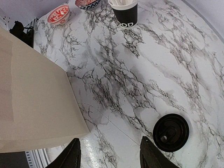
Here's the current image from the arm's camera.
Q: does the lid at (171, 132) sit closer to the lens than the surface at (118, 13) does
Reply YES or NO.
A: YES.
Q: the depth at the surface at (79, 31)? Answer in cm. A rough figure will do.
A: 43cm or so.
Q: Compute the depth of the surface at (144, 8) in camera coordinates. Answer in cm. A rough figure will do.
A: 39cm or so.
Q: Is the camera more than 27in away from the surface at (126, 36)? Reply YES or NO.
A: NO.
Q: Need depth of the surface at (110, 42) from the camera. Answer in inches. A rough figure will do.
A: It's about 15in away.
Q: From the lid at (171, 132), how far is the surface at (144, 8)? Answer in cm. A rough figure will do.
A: Around 44cm, point to point.
